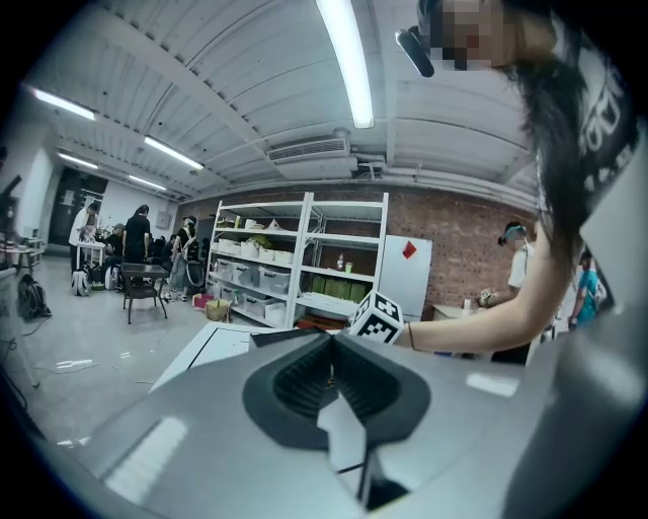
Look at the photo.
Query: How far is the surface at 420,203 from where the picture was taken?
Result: ~209.9 cm
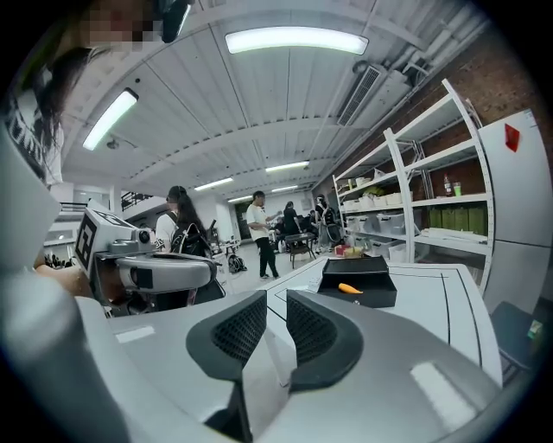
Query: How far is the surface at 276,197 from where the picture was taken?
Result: ~537.4 cm
